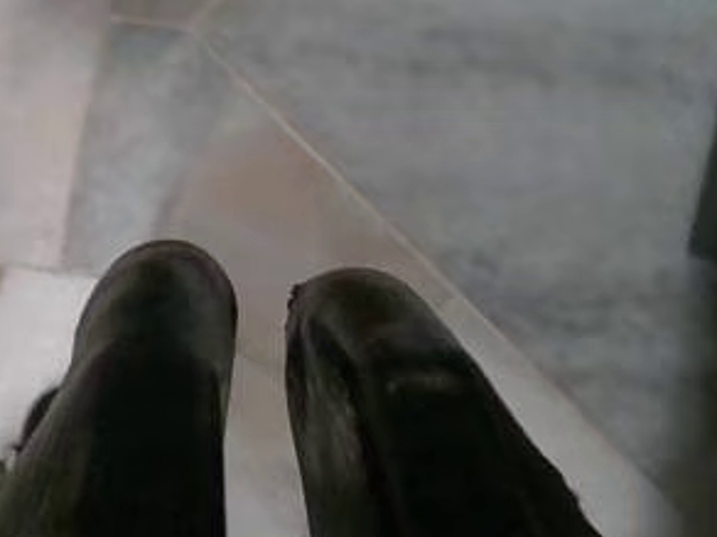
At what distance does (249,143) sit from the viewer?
66.0cm

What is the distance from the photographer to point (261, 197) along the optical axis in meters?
0.661

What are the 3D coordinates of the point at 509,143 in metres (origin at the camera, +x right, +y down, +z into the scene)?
(0.099, -0.085, 0.695)

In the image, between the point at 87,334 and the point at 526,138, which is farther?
the point at 526,138

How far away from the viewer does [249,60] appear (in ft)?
2.173

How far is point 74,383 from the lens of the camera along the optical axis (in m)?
0.080

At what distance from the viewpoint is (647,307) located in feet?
2.328

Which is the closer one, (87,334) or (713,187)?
(87,334)

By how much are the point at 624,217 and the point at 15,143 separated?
41.6 centimetres

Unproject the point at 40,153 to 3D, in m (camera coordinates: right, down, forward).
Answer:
(-0.212, -0.077, 0.633)

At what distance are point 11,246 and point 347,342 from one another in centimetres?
58.8

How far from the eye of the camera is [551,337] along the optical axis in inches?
27.40

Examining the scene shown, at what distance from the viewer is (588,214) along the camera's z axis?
704 mm

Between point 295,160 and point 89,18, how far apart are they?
6.68 inches

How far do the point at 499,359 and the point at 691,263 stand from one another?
0.148m

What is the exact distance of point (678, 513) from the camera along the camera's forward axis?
70.9cm

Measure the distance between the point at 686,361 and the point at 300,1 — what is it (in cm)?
35.8

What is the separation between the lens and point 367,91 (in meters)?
0.677

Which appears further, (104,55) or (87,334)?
(104,55)

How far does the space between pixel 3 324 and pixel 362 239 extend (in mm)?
246

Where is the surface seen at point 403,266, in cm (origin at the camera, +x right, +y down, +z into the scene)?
(2.8, -0.1, 67.8)
